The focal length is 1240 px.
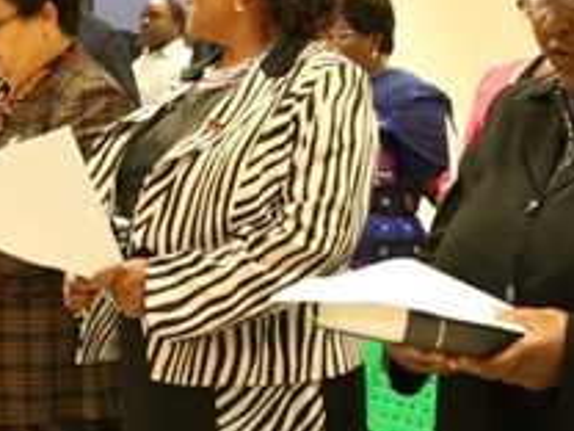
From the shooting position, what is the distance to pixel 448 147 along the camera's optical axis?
350 cm

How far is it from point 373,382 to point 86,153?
68cm

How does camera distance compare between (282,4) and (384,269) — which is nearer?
(384,269)

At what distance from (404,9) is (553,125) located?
9.09 meters

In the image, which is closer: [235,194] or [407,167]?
[235,194]

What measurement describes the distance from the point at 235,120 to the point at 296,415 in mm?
448

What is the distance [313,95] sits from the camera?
1.78 meters

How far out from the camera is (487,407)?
4.22 ft

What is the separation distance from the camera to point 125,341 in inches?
75.4

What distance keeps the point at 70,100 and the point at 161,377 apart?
24.9 inches

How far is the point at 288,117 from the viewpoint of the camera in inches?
69.5

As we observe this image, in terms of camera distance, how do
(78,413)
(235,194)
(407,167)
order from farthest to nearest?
(407,167), (78,413), (235,194)

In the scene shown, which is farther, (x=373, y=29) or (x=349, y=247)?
(x=373, y=29)

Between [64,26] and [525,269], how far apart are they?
4.19 ft

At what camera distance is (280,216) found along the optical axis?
69.1 inches

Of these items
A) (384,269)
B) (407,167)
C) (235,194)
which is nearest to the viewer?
(384,269)

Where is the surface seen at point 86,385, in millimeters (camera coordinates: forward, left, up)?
(2250, 370, -314)

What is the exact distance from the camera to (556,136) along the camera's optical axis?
1330 millimetres

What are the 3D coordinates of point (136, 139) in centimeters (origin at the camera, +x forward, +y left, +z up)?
(199, 24, 12)

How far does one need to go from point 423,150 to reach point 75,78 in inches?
54.3

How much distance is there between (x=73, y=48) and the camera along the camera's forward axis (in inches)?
90.5

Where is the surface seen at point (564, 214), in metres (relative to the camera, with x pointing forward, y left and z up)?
(1.23, -0.27, 0.00)

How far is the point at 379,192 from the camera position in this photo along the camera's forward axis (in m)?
3.45
